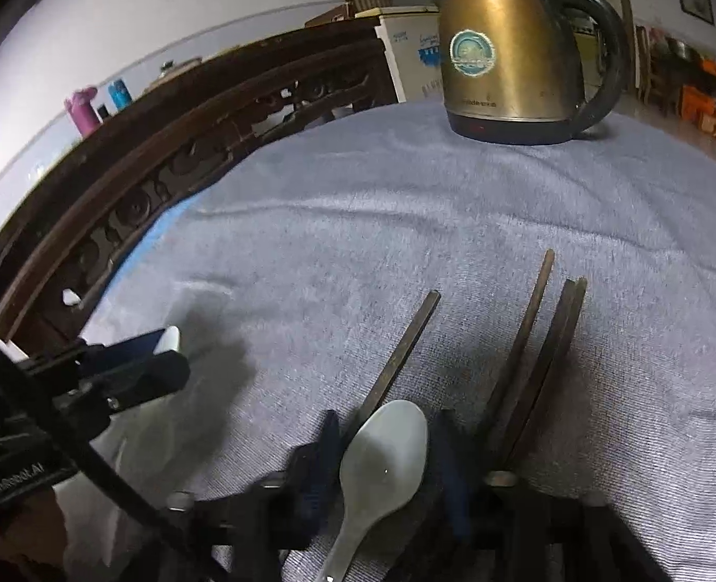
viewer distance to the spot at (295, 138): 48.2 centimetres
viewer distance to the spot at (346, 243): 22.4 centimetres
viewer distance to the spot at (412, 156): 29.8 centimetres
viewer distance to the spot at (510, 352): 13.2 centimetres
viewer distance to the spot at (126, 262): 37.4 centimetres
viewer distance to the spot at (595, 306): 13.1 centimetres
